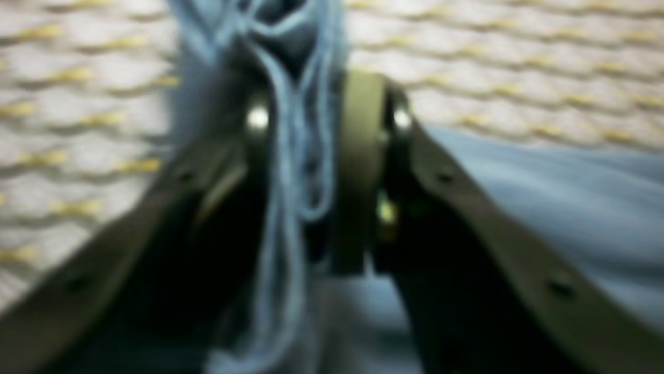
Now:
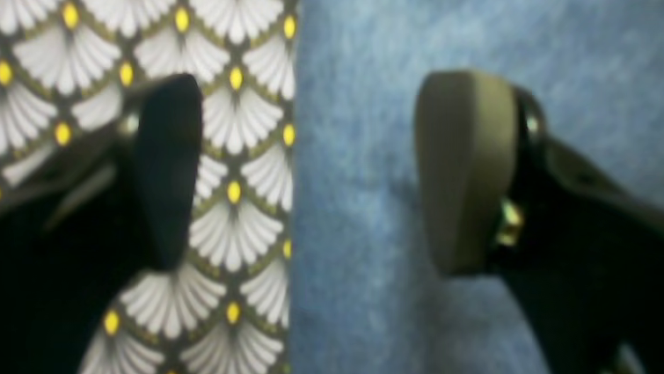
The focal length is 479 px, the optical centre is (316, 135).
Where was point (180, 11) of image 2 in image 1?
hidden
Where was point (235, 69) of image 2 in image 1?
hidden
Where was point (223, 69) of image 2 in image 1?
hidden
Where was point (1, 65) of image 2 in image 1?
hidden
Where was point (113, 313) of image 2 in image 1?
out of view
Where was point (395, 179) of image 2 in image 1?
hidden
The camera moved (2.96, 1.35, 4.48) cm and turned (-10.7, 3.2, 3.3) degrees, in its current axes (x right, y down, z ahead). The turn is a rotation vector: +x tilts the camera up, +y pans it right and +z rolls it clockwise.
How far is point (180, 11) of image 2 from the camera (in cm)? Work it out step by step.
Match in image 1: hidden, so can't triangulate
Depth by eye ~ 16.4 cm
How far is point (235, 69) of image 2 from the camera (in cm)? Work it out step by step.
Match in image 1: hidden, so can't triangulate
Depth by eye ~ 16.5 cm
